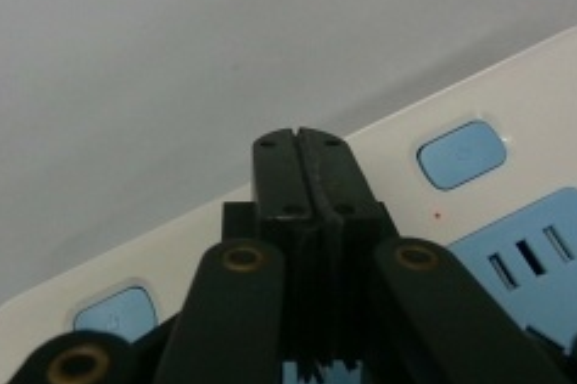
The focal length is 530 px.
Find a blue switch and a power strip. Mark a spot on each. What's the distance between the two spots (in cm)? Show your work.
Blue switch: at (466, 154), depth ≈ 11.7 cm
Power strip: at (558, 166), depth ≈ 11.3 cm
Gap in the image plane ≈ 1.9 cm
Depth gap = 11.7 - 11.3 = 0.4 cm
Total distance = √(gap in the image plane² + depth gap²) = √(1.9² + 0.4²) = 1.9 cm
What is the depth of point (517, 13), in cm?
16.1
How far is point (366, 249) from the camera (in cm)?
7.7
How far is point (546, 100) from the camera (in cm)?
11.9
